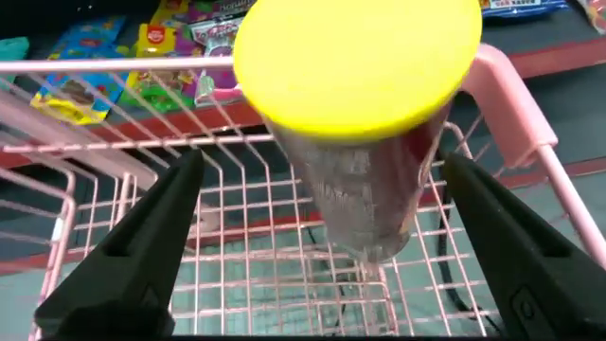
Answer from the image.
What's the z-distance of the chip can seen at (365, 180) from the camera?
93 mm.
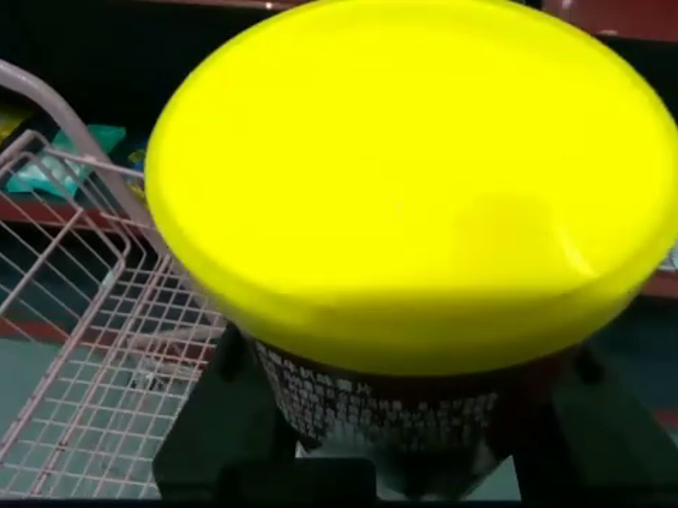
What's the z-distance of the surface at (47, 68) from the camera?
929 mm.
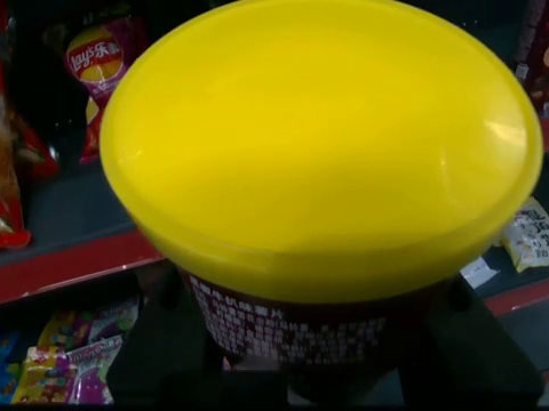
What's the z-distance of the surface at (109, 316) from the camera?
793 mm.
